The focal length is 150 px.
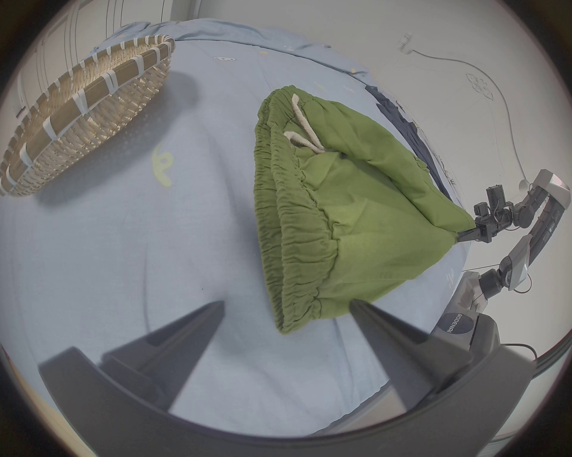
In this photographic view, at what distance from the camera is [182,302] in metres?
0.084

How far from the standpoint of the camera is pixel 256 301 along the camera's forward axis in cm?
10.2

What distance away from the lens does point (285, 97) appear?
0.127 metres

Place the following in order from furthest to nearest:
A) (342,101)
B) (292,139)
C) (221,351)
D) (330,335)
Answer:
(342,101) → (292,139) → (330,335) → (221,351)

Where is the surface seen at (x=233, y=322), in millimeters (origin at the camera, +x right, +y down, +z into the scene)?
(-36, 63, 91)

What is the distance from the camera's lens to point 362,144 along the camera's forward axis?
15.8 centimetres

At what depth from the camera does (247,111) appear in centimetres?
16.7

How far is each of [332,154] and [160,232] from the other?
17.1cm

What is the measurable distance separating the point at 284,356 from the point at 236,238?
9.7 cm

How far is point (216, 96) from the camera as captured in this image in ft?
0.524

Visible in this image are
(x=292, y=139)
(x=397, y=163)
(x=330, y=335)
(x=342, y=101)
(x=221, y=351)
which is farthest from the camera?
(x=342, y=101)

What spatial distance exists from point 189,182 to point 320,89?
1.254 ft

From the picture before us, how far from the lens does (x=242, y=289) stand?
0.101 metres

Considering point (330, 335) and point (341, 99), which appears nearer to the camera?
point (330, 335)

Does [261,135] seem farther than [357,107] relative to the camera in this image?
No

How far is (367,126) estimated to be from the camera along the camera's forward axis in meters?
0.151

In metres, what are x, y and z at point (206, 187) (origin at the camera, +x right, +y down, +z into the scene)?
(-0.066, -0.034, 0.116)

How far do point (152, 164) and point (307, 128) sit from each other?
5.93 inches

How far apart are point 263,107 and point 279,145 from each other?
6.0 cm

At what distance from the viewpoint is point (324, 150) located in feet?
0.507

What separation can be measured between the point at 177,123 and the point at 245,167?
3.87 inches

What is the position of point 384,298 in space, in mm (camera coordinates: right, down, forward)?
(109, 78, 144)

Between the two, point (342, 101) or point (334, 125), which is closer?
point (334, 125)
